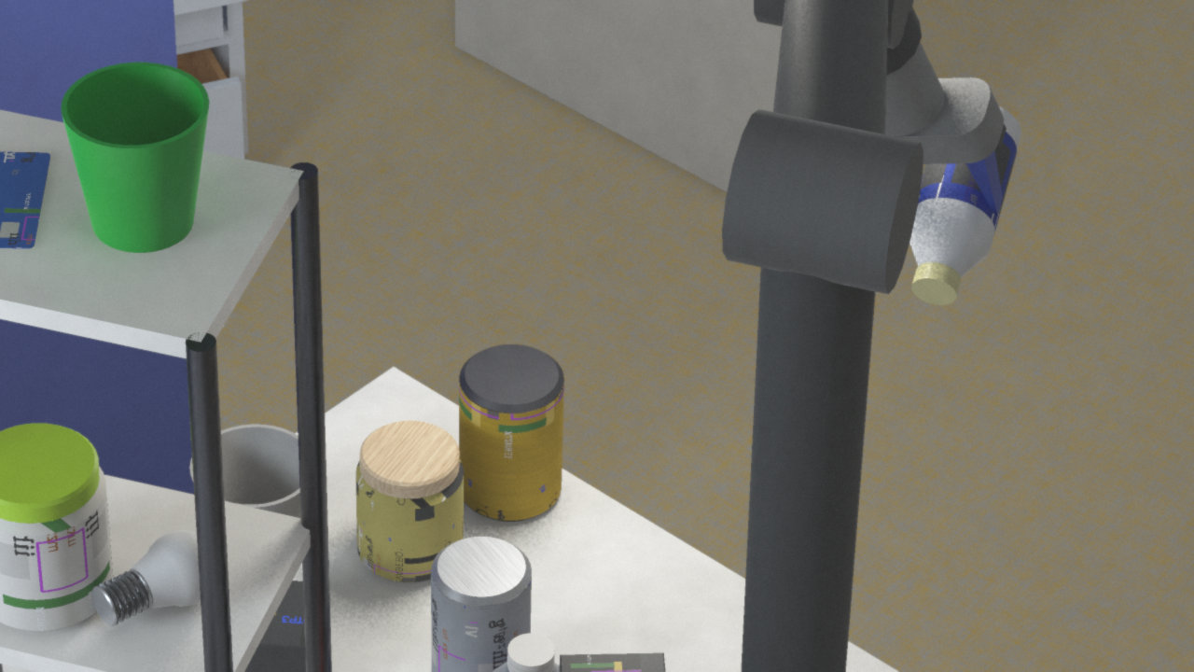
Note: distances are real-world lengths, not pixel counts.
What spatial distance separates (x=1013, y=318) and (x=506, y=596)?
1.67 m

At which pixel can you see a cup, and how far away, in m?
(138, 151), 1.928 m

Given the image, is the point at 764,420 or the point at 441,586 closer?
the point at 764,420

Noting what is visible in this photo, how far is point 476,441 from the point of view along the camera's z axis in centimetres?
258.6

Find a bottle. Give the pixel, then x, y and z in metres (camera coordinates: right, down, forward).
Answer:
(956,221), at (0.235, -0.075, 2.405)

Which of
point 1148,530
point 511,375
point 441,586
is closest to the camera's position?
point 441,586

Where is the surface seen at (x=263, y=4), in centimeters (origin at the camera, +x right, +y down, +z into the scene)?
(-39.8, -39.6, 439.5)

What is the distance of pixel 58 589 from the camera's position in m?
2.11

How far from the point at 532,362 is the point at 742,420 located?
1253 millimetres

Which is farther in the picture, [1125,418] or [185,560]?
[1125,418]

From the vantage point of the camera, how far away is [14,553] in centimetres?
208.9

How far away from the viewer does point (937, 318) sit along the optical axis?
3.97 meters

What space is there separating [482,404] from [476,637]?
0.703ft

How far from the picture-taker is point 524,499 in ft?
8.57

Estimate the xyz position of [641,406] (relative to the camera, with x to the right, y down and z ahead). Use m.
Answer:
(0.046, 0.074, 3.842)

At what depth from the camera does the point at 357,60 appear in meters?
4.31

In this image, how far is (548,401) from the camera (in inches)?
101.02

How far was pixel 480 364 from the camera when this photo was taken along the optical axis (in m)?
2.59

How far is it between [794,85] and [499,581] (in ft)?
1.71
